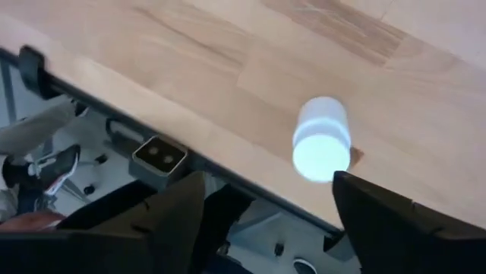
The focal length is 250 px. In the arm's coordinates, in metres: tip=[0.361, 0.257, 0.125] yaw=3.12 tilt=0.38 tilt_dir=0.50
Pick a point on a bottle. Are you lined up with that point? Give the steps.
Bottle: at (321, 140)
Where the gripper would land: (303, 89)
Offset right in the image ≈ 0.020 m
Offset up in the image ≈ -0.006 m
Image right, in the arm's axes = (cos(yaw), sin(yaw)) = (cos(3.12), sin(3.12)) = (-1.000, 0.022)
Image up, in the arm's axes = (-sin(yaw), cos(yaw)) = (-0.022, -1.000)
Move = offset right * image right + offset up * image up = 0.020 * (-1.000, 0.022) + (-0.006) * (-0.022, -1.000) = (-0.020, 0.006) m
New position = tip + move = (0.361, 0.257) + (-0.020, 0.006) = (0.341, 0.263) m
Length of the move = sqrt((-0.020)^2 + 0.006^2) = 0.021 m
Lined up (within 0.02 m)? 0.021 >= 0.02, so no
